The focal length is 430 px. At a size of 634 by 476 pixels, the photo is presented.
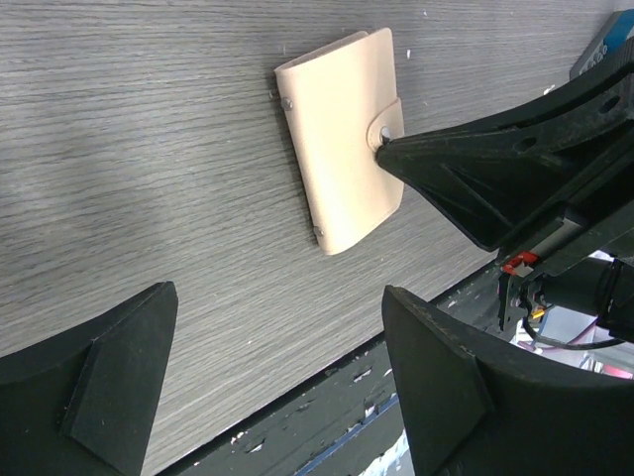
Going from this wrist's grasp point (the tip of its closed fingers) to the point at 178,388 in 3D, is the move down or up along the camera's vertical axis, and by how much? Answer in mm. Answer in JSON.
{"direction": "down", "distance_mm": 56}

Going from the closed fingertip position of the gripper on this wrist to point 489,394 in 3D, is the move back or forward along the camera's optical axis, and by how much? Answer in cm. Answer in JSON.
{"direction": "back", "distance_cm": 7.3}

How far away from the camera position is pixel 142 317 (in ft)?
0.365

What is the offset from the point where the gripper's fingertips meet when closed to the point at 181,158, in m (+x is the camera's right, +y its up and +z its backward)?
(-0.045, 0.054, -0.034)

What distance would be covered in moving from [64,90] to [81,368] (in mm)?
113

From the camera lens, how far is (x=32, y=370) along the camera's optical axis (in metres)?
0.068

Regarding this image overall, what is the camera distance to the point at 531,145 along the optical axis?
0.629 ft

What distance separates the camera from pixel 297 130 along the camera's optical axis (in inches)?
8.30

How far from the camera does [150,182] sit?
0.575ft

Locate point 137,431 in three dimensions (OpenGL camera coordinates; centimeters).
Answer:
(-4.7, -5.1, -10.8)

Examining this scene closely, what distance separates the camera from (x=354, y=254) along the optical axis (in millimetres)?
280

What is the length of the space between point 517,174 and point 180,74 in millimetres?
159

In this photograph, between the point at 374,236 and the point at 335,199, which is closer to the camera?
the point at 335,199

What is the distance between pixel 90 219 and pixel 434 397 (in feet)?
0.454

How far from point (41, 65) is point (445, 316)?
153 millimetres

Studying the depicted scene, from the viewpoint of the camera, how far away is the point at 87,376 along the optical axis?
79 millimetres

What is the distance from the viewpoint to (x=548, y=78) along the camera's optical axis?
428 mm

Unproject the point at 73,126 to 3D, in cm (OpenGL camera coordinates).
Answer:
(-9.0, 4.1, -15.1)

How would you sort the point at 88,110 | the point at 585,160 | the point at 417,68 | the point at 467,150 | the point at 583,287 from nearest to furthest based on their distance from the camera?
the point at 88,110 < the point at 585,160 < the point at 467,150 < the point at 417,68 < the point at 583,287

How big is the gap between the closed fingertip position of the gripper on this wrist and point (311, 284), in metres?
0.110

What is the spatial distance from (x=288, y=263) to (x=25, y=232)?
0.430 ft

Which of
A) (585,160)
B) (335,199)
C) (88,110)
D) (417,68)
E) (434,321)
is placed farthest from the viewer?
(417,68)

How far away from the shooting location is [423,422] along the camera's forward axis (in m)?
0.109

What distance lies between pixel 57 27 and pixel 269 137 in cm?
10.1

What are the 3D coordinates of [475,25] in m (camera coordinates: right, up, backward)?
(0.116, 0.156, -0.322)

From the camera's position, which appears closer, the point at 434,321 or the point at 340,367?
the point at 434,321

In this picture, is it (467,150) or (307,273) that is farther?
(307,273)
